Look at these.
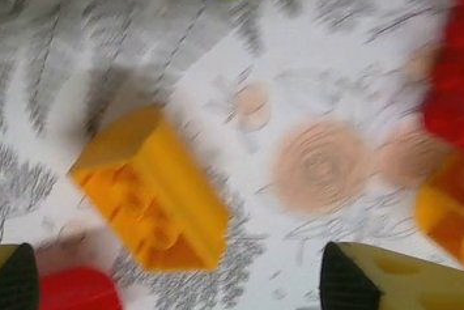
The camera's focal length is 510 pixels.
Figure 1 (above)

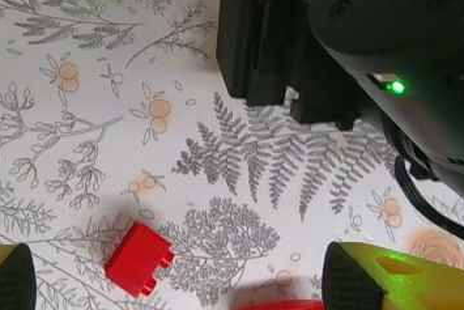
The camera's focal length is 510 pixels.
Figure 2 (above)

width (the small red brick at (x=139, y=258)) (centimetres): 2.3
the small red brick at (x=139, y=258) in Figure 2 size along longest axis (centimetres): 3.2
